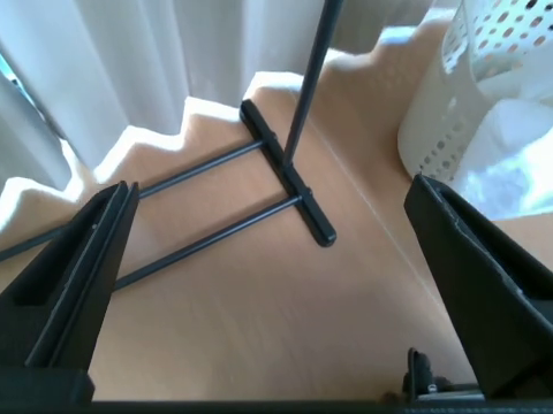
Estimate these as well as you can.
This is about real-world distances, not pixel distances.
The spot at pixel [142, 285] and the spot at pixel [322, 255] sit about 38cm from each other.
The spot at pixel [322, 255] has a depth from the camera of 82cm.
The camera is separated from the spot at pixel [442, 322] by 80cm.
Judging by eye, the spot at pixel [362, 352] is 76cm from the camera.
